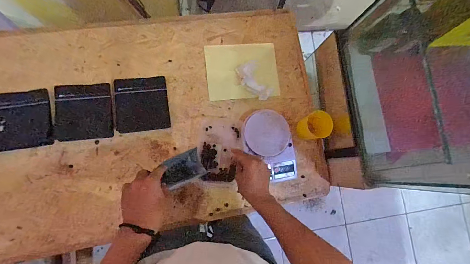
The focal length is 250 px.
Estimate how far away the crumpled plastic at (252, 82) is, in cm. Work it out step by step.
Opposite edges: (242, 64), (265, 100)
True size: about 12.4 cm
Size in the image = sqrt((265 - 242)^2 + (100 - 64)^2) = 43 px
Distance = focal length * true size / size in the image = 250 * 12.4 / 43 = 72.1 cm
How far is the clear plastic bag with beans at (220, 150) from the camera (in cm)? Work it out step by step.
Opposite edges: (222, 118), (214, 182)
True size: about 17.5 cm
Size in the image = sqrt((222 - 214)^2 + (182 - 118)^2) = 64 px
Distance = focal length * true size / size in the image = 250 * 17.5 / 64 = 68.4 cm
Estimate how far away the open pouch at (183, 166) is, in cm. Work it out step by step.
Opposite edges: (160, 179), (200, 160)
True size: about 10.2 cm
Size in the image = sqrt((200 - 160)^2 + (179 - 160)^2) = 44 px
Distance = focal length * true size / size in the image = 250 * 10.2 / 44 = 58.0 cm
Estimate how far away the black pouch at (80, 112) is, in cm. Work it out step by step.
Opposite edges: (55, 112), (112, 112)
True size: about 14.9 cm
Size in the image = 112 - 55 = 57 px
Distance = focal length * true size / size in the image = 250 * 14.9 / 57 = 65.4 cm
